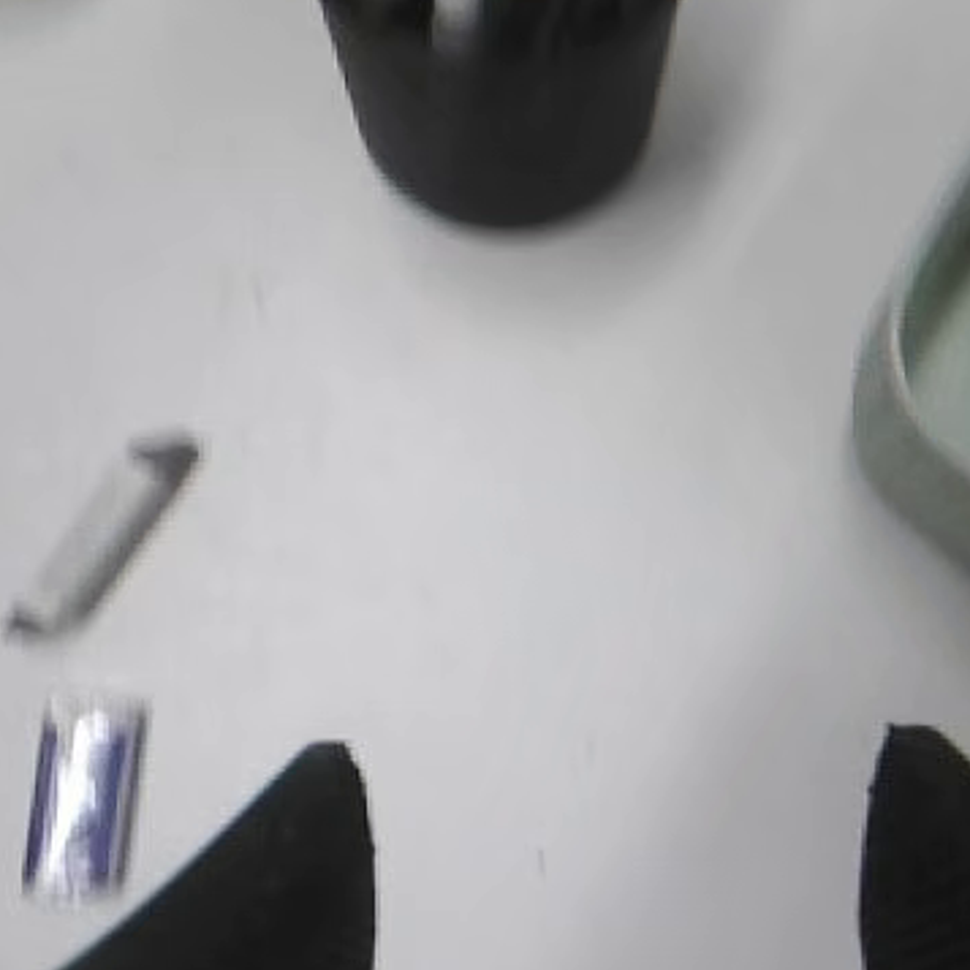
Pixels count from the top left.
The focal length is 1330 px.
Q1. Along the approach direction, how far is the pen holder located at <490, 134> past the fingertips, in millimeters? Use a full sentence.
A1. The approach depth from the fingertips to the pen holder located at <490, 134> is about 206 millimeters.

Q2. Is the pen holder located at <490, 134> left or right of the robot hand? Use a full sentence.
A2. With the gripper as reference, the pen holder located at <490, 134> sits to the left.

